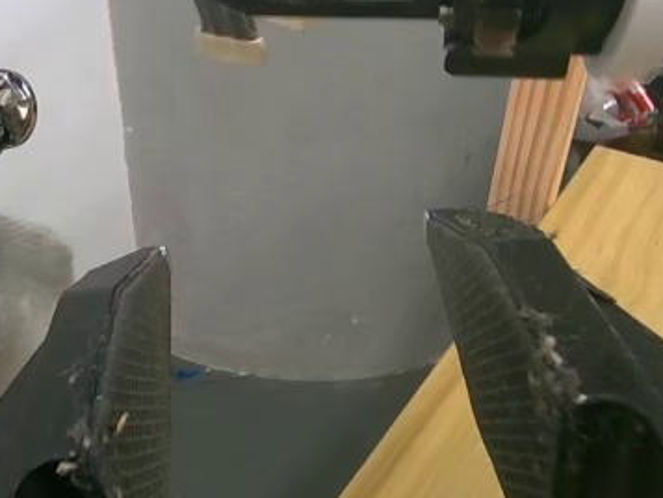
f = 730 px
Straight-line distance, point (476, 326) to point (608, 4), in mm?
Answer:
95 mm
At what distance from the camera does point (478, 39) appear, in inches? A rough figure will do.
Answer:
6 in
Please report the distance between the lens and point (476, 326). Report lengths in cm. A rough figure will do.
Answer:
9 cm
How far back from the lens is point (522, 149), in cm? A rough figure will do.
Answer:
44 cm
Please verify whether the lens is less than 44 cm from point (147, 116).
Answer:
no
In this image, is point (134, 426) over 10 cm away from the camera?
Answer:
no
